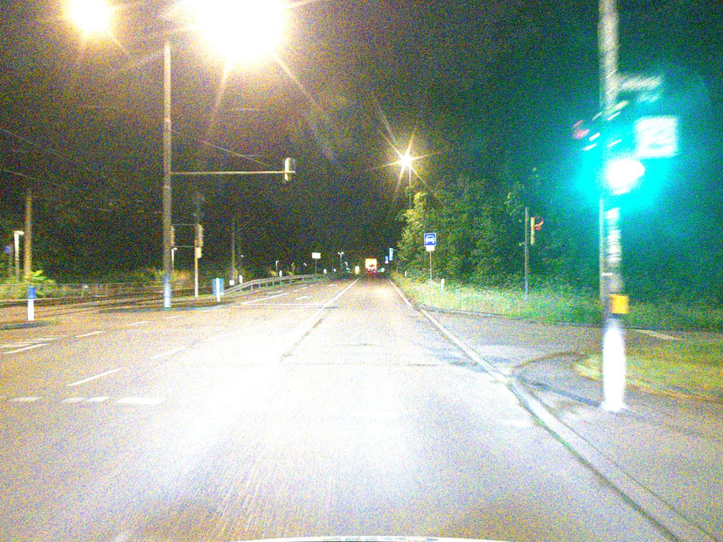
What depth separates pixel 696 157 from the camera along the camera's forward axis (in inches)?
1101

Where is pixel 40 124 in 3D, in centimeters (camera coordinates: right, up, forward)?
(-2236, 972, 5018)

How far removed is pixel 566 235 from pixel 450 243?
22.9 ft

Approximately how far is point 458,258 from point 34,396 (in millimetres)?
27665

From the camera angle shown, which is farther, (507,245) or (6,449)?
(507,245)

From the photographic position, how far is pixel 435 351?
14590 millimetres

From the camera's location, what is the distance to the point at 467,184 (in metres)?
35.0

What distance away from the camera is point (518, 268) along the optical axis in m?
30.2

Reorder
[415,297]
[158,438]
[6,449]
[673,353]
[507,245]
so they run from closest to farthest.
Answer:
1. [6,449]
2. [158,438]
3. [673,353]
4. [507,245]
5. [415,297]

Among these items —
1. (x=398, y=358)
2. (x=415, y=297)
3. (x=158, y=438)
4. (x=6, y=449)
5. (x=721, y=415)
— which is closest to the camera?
(x=6, y=449)

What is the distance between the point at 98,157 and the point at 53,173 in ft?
17.6

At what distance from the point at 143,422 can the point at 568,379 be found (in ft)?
18.9

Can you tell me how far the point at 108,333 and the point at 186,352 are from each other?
529 centimetres

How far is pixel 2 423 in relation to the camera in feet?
24.5

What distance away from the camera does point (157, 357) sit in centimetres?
1306

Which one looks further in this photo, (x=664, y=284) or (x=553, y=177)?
(x=553, y=177)

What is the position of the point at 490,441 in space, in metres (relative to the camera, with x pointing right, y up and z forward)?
(1.20, -1.51, 6.85)

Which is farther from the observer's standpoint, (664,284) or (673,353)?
(664,284)

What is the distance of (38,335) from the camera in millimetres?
18467

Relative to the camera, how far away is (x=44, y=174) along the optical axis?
52.2 meters

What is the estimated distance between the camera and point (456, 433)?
283 inches

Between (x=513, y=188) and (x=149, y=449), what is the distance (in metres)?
27.7

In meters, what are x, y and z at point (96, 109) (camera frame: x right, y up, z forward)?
(-20.35, 11.84, 55.51)
